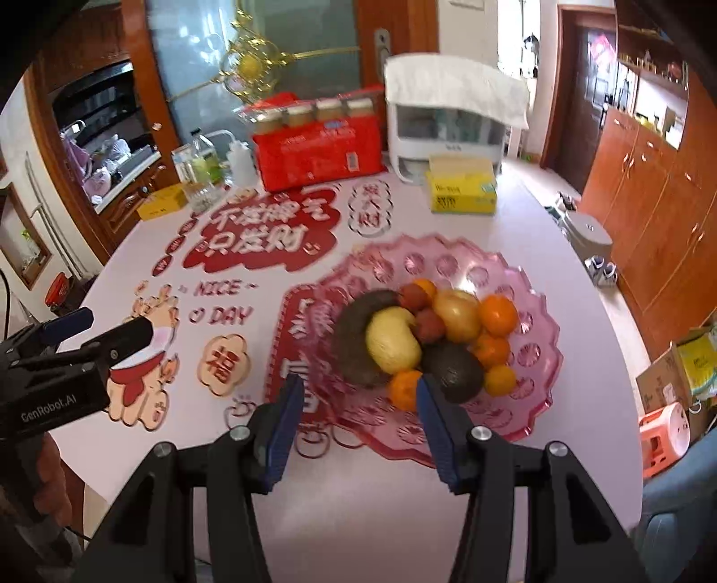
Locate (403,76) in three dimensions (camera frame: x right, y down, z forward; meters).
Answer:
(0.081, -0.424, 0.362)

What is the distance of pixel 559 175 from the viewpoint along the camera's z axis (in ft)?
7.17

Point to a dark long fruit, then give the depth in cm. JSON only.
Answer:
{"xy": [354, 337], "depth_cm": 26.6}

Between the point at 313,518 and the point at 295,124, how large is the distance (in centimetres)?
67.3

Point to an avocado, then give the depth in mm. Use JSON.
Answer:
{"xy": [454, 369], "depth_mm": 244}

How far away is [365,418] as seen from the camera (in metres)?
0.23

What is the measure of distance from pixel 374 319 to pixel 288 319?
0.462 ft

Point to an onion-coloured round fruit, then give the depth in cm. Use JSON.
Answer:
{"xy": [456, 314], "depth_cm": 27.3}

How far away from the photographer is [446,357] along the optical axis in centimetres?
25.5

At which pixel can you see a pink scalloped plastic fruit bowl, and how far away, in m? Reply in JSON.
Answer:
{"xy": [525, 288], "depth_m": 0.285}

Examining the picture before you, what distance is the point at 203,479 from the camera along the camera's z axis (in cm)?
6.1

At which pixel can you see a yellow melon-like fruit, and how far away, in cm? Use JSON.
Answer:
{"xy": [393, 341], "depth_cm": 25.7}

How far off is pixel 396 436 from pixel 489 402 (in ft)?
0.36

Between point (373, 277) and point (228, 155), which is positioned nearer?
point (373, 277)

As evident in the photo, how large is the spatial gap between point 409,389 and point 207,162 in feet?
2.47

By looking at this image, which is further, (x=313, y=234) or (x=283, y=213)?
(x=283, y=213)

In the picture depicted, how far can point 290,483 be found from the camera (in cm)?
23.6

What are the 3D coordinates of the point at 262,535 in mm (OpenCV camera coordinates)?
(-101, 236, 199)

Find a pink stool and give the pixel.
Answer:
(663,435)

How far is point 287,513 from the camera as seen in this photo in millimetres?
215

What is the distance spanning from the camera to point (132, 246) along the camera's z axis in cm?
55.1

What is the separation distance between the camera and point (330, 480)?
0.781 ft
